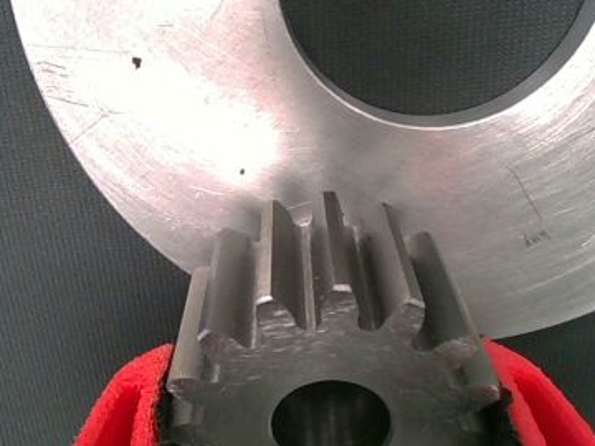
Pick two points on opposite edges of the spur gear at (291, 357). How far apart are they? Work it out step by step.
True size: about 3.9 cm
Endpoints: (181, 331), (484, 405)
Apparent size = sqrt((484 - 181)^2 + (405 - 331)^2) = 312 px
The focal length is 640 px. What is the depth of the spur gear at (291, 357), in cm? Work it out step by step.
Distance = focal length * true size / apparent size = 640 * 3.9 / 312 = 8.0 cm
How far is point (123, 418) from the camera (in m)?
0.078
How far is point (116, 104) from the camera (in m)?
0.107
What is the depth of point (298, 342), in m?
0.075
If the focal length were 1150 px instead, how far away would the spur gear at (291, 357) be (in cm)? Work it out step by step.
Distance = focal length * true size / apparent size = 1150 * 3.9 / 312 = 14.4 cm
